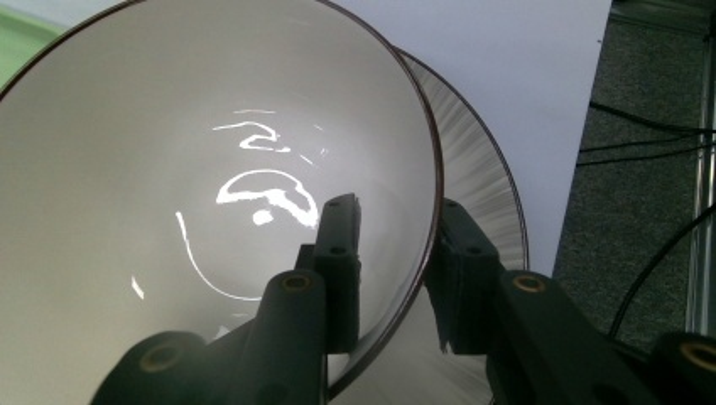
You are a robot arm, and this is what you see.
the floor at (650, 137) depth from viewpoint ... 0.94 metres.
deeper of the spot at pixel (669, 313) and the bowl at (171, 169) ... The spot at pixel (669, 313).
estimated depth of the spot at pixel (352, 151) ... 0.13 metres.
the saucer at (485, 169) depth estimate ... 0.14 metres.
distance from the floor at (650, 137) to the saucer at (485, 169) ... 1.09 metres.
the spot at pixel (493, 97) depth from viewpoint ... 0.17 metres.
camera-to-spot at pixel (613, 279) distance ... 0.85 metres.
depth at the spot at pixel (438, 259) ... 0.08 metres.
